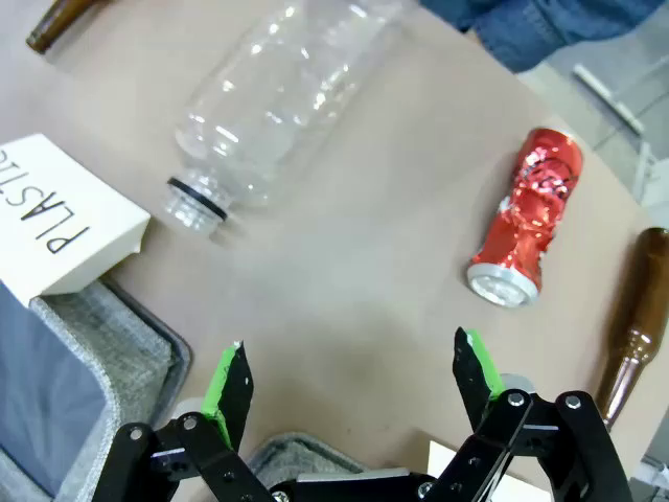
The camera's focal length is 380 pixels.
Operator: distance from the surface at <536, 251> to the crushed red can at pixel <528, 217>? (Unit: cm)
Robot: Somewhere around 2.5 cm.
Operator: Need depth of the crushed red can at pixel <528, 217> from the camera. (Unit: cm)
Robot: Depth: 23.8 cm.
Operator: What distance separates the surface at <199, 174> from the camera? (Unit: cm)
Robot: Roughly 23.4 cm from the viewpoint.
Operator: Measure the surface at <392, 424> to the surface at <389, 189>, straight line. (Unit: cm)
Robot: About 15.8 cm.
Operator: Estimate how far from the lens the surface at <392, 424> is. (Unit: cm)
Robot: Roughly 23.5 cm.
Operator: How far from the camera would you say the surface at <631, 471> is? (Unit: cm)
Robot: Approximately 25.3 cm.
